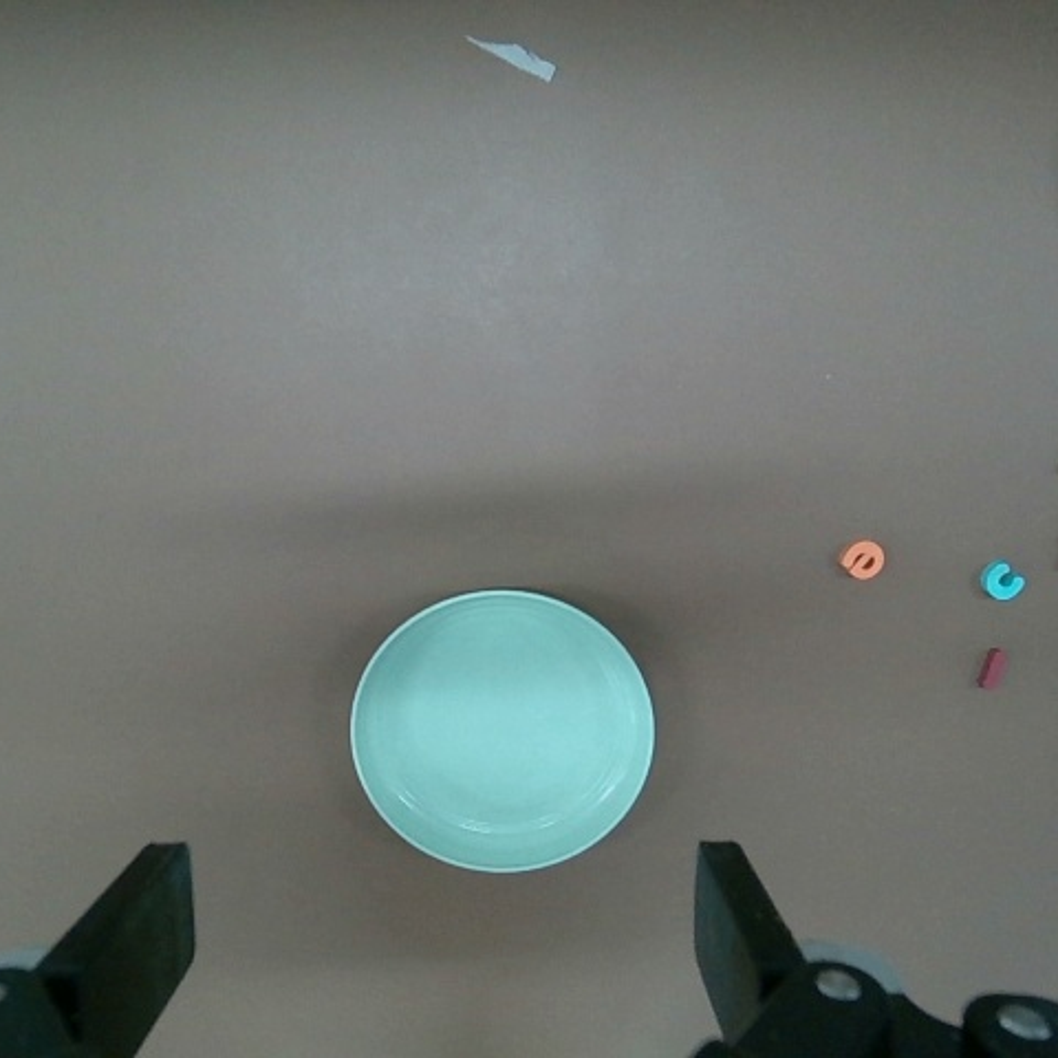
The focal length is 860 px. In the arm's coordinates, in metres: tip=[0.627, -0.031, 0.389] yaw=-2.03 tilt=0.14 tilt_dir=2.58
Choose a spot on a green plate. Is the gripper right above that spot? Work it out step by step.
Green plate: at (501, 710)
Spot straight below the gripper: (492, 495)
Gap right in the picture ≈ 0.002 m
Gap up in the picture ≈ -0.144 m
Picture right, in the arm's axes = (cos(yaw), sin(yaw)) = (cos(-2.03), sin(-2.03)) = (-0.443, -0.896)
Picture up, in the arm's axes = (-sin(yaw), cos(yaw)) = (0.896, -0.443)
Move = gap right · picture right + gap up · picture up = 0.002 · (-0.443, -0.896) + (-0.144) · (0.896, -0.443) = (-0.130, 0.062) m
Target = tip + move = (0.627, -0.031) + (-0.130, 0.062) = (0.497, 0.031) m
Distance to move = √((-0.130)² + 0.062²) = 0.144 m
Lined up (within 0.02 m)? 0.144 ≥ 0.02, so no
